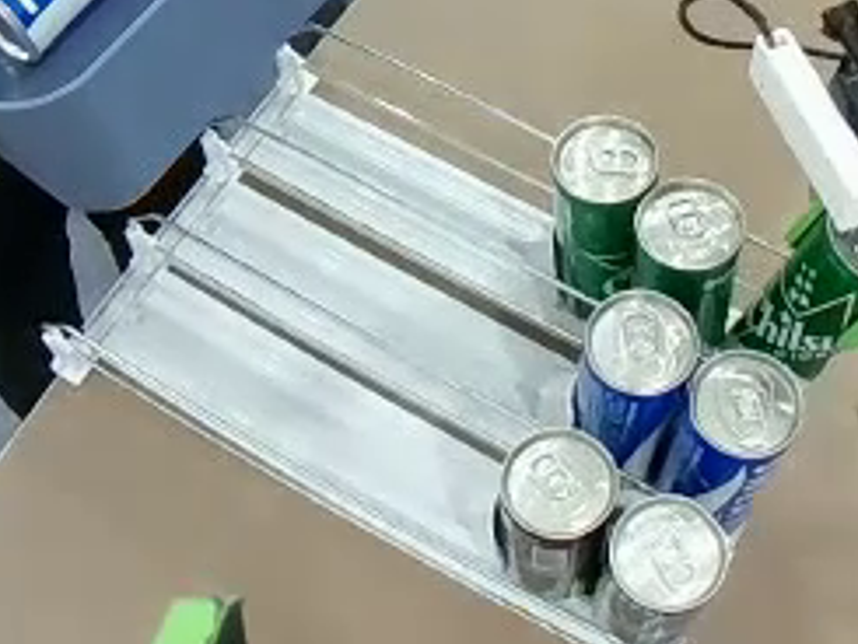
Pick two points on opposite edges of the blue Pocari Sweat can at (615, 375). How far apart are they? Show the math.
Actual span ≈ 4.8 cm
Edge pixels: (579, 364), (683, 396)
Span in pixels = √((683 - 579)² + (396 - 364)²) = 109 px
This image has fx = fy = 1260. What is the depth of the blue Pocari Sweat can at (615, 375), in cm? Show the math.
Distance = focal length × actual span / span in pixels = 1260 × 4.8 / 109 = 55.5 cm
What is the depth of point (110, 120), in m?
0.472
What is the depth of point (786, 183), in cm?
77.6
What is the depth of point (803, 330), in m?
0.590
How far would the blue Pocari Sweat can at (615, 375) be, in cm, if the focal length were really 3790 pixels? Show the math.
Distance = focal length × actual span / span in pixels = 3790 × 4.8 / 109 = 166.9 cm
